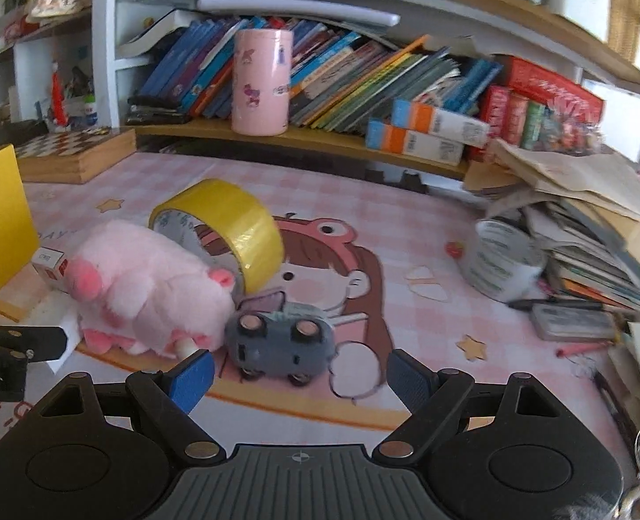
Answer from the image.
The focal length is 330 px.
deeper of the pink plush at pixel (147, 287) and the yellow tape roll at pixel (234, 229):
The yellow tape roll.
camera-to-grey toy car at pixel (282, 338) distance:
16.6 cm.
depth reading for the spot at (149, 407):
6.6 cm.
